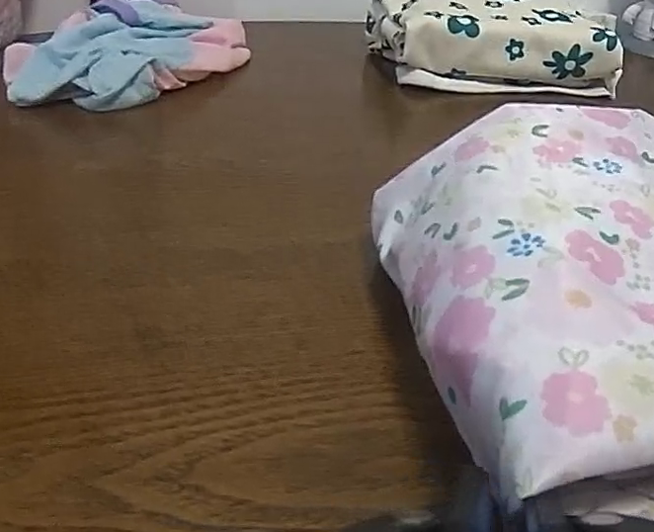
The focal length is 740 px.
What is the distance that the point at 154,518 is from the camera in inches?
6.98

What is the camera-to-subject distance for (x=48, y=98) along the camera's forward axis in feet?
1.498

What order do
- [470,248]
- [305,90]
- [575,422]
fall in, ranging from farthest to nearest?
1. [305,90]
2. [470,248]
3. [575,422]

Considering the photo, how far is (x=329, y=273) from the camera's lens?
0.282 meters

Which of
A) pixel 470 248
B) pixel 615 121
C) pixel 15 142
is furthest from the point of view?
pixel 15 142

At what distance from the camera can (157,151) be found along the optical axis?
0.388 metres

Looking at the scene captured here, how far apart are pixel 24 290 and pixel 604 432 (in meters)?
0.222

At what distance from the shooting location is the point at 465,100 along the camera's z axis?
1.582 feet

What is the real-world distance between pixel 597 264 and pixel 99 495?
14.4cm

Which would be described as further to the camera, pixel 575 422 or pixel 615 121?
pixel 615 121

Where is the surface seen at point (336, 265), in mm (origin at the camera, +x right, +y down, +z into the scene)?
(4, 0, 288)

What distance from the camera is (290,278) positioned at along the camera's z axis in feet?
0.910

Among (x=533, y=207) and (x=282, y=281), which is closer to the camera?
(x=533, y=207)

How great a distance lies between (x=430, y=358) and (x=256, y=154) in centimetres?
22.7

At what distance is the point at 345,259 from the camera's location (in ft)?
0.953

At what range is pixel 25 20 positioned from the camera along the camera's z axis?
0.679 metres

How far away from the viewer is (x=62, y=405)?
214 mm

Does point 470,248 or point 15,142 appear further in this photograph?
point 15,142

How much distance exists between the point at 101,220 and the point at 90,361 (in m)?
0.103

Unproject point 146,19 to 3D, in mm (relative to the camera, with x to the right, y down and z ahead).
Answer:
(-139, -178, 510)

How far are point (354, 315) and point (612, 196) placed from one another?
0.099 m

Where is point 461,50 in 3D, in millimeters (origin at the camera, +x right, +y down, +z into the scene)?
(87, -147, 479)

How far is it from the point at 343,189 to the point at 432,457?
0.179 m
